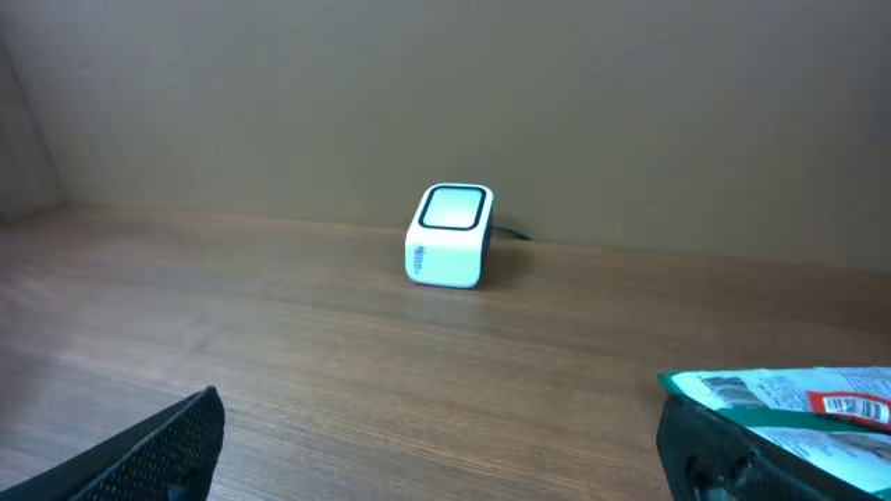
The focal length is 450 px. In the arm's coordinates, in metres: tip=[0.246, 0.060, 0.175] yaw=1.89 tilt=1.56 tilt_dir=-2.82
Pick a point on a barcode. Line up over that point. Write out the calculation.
Barcode: pixel (849, 405)
Going straight down, the gripper lands: below the image
Gap right in the image: about 0.269 m
Gap up in the image: about 0.160 m
Image right, in the arm's axes = (cos(yaw), sin(yaw)) = (cos(1.89), sin(1.89)) = (-0.314, 0.949)
Image up, in the arm's axes = (-sin(yaw), cos(yaw)) = (-0.949, -0.314)
Move = gap right * image right + gap up * image up = 0.269 * (-0.314, 0.949) + 0.160 * (-0.949, -0.314) = (-0.236, 0.205) m
Goal = tip + move = (0.246, 0.060) + (-0.236, 0.205) = (0.010, 0.265) m
Length of the move = sqrt((-0.236)^2 + 0.205^2) = 0.313 m
Lined up before moving (within 0.02 m)? 0.313 >= 0.02, so no
